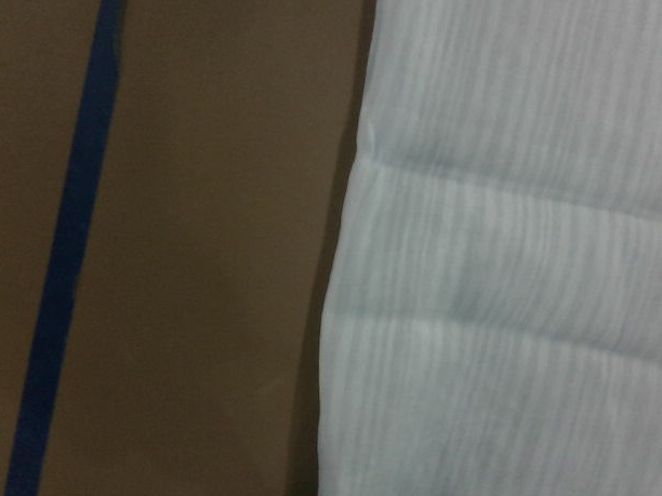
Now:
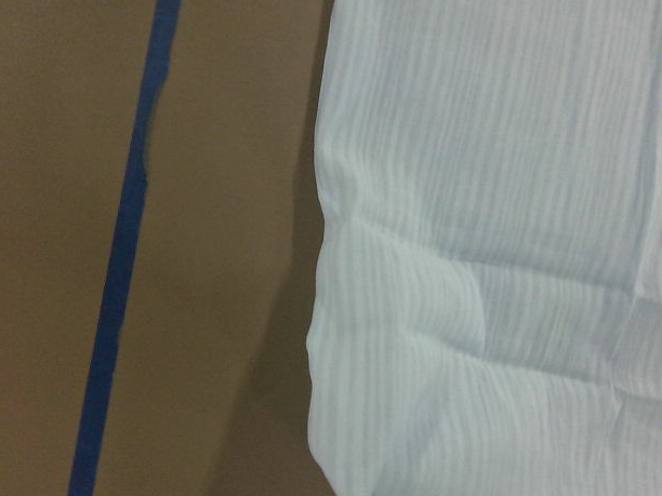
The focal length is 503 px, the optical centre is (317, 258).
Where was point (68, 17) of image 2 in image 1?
out of view
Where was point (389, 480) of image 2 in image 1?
out of view
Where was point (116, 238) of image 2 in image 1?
[75, 147]
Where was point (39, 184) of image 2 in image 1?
out of view
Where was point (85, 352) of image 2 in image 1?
[31, 306]
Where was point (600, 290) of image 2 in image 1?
out of view
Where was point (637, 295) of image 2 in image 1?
out of view
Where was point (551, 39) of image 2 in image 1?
out of view
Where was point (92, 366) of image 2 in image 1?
[39, 326]
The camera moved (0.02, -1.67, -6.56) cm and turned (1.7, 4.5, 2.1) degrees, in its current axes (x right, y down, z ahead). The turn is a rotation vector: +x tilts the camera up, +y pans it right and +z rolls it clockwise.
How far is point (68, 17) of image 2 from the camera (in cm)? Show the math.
Match in image 1: out of view, so can't triangulate
Depth by eye ~ 20.4 cm
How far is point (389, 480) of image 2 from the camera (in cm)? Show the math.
Match in image 1: out of view, so can't triangulate
Depth by eye ~ 16.4 cm
